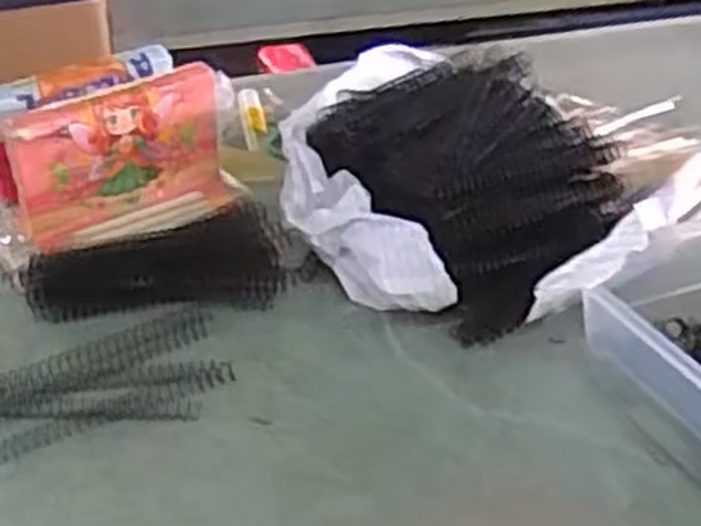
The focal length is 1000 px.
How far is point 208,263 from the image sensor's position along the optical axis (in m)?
0.674

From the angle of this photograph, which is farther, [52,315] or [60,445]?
[52,315]

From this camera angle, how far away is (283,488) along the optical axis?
20.95 inches

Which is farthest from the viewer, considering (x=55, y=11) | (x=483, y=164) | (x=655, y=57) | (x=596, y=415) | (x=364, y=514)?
(x=55, y=11)

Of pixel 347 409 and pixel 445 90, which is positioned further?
pixel 445 90

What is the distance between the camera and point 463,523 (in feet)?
1.682

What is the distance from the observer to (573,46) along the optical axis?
106.4 cm

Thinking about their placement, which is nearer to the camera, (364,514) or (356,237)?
(364,514)

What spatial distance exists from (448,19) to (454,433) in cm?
111.4

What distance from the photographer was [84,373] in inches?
23.35

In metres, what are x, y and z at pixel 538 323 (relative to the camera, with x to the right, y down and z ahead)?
(0.115, 0.037, 0.642)

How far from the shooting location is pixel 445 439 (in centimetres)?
56.5

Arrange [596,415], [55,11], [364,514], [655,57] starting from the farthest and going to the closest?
1. [55,11]
2. [655,57]
3. [596,415]
4. [364,514]

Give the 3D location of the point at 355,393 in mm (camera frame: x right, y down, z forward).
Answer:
(2, 76, 590)

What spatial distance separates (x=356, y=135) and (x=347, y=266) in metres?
0.087

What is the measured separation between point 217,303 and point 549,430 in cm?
22.2

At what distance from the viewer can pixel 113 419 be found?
22.37 inches

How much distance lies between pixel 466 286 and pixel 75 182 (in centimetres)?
28.0

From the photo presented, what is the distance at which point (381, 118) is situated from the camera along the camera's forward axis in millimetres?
653

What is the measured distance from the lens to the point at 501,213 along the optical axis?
634 millimetres

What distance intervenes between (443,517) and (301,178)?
23.9 centimetres

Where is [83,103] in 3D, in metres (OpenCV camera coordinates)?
(-0.186, -0.111, 0.677)

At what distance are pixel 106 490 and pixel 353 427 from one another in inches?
5.57
